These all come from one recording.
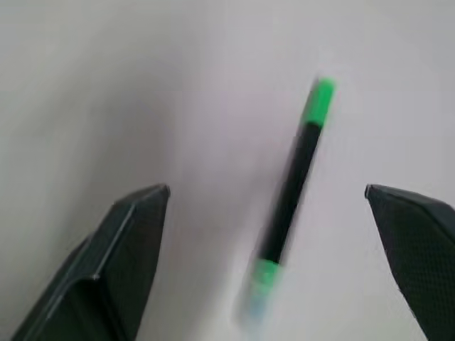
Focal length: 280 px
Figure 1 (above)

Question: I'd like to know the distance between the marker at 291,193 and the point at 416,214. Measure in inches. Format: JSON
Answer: {"answer_in": 3.3}

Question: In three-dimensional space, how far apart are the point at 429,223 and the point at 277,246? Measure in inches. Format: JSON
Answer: {"answer_in": 3.3}

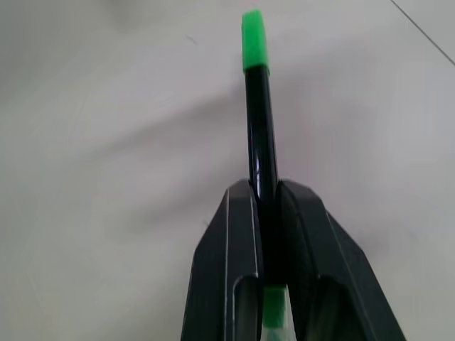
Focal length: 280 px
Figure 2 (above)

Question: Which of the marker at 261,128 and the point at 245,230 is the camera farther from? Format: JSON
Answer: {"answer": "marker at 261,128"}

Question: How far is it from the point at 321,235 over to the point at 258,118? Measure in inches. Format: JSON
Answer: {"answer_in": 1.9}

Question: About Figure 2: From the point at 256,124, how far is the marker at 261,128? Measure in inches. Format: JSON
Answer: {"answer_in": 0.1}

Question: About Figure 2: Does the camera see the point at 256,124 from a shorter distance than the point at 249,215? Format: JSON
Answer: {"answer": false}

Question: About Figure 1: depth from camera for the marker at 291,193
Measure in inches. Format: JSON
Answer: {"answer_in": 6.1}

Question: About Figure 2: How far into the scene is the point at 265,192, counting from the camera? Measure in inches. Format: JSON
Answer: {"answer_in": 3.4}

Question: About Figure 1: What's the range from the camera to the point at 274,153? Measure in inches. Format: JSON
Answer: {"answer_in": 6.3}

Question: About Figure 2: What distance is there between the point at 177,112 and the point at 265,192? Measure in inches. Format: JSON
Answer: {"answer_in": 3.5}

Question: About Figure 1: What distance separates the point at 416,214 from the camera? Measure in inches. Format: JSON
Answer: {"answer_in": 2.8}

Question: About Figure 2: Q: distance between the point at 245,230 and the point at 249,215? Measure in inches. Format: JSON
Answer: {"answer_in": 0.2}

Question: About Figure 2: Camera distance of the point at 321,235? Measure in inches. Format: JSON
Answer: {"answer_in": 2.5}

